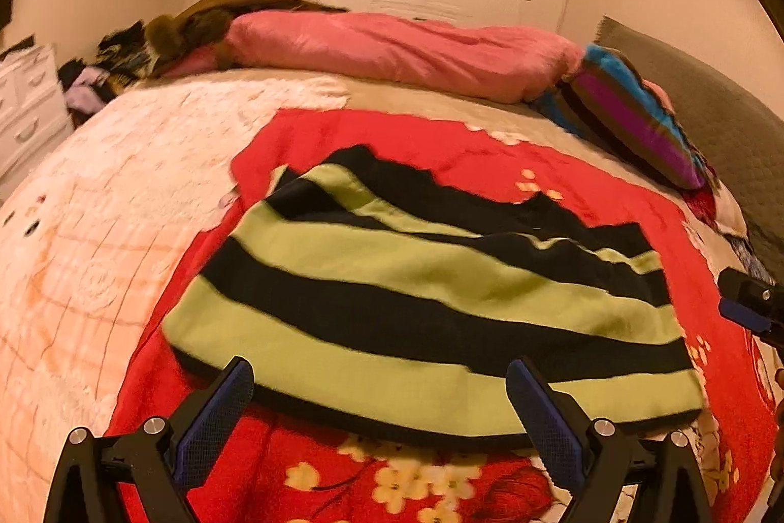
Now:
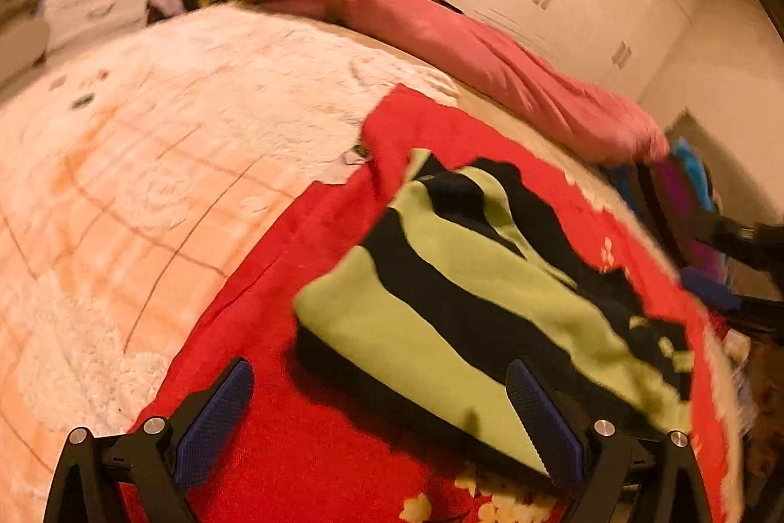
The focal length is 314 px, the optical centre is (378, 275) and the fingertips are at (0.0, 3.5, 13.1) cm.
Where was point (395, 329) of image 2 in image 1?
[241, 329]
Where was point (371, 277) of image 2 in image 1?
[211, 296]
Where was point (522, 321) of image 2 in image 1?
[370, 287]
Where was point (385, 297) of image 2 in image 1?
[226, 307]
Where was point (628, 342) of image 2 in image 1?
[530, 267]
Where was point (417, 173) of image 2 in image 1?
[272, 192]
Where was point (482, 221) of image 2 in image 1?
[336, 210]
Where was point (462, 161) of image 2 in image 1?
[317, 162]
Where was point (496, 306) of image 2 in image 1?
[342, 282]
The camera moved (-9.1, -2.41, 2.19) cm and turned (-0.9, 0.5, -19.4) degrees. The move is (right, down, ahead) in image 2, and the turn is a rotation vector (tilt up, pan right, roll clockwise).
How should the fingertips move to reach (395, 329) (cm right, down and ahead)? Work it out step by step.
In image 1: (241, 329)
Lens distortion: too large to triangulate
Depth by eye ≈ 13.4 cm
Right of the camera = (x - centre x) × depth / focal length = (395 - 378) × 13.4 / 314 = 0.7 cm
Down from the camera = (y - centre y) × depth / focal length = (329 - 275) × 13.4 / 314 = 2.3 cm
From the fingertips = (right, down, depth) - fingertips = (0.7, 2.3, 13.4) - (0.0, 3.5, 13.1) = (0.7, -1.2, 0.3) cm
Between the fingers? maybe
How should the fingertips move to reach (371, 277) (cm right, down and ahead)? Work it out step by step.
In image 1: (211, 296)
Lens distortion: too large to triangulate
Depth by eye ≈ 13.8 cm
Right of the camera = (x - centre x) × depth / focal length = (371 - 378) × 13.8 / 314 = -0.3 cm
Down from the camera = (y - centre y) × depth / focal length = (277 - 275) × 13.8 / 314 = 0.1 cm
From the fingertips = (right, down, depth) - fingertips = (-0.3, 0.1, 13.8) - (0.0, 3.5, 13.1) = (-0.3, -3.4, 0.7) cm
Between the fingers? no
